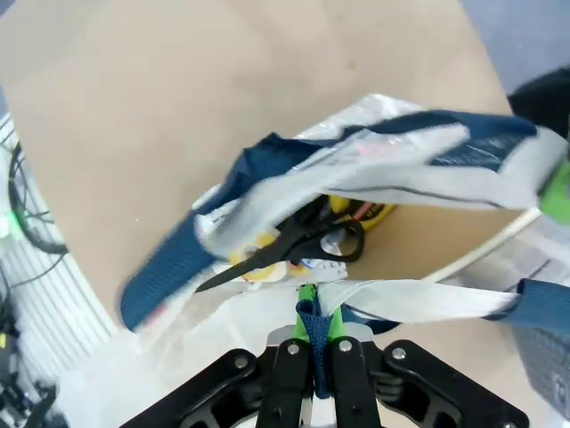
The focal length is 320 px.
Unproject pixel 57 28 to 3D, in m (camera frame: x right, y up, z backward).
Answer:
(-0.292, 0.245, -0.279)

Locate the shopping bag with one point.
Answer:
(401, 152)

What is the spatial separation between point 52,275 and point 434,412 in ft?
2.108

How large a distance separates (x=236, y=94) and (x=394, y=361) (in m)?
0.308

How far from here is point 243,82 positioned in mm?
322

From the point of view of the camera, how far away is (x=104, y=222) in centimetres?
34.1

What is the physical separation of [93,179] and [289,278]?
0.255 metres

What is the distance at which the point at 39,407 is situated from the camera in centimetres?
42.2

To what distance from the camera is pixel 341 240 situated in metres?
0.307

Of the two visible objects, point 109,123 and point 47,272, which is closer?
point 109,123

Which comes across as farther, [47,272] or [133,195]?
[47,272]

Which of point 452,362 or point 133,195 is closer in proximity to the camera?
point 133,195

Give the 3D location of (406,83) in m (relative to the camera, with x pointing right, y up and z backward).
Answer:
(0.141, 0.160, -0.333)

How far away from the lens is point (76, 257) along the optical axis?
0.345 metres

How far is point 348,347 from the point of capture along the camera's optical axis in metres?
0.099

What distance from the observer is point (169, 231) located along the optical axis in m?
0.349

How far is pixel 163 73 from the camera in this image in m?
0.311

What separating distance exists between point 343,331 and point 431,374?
39mm
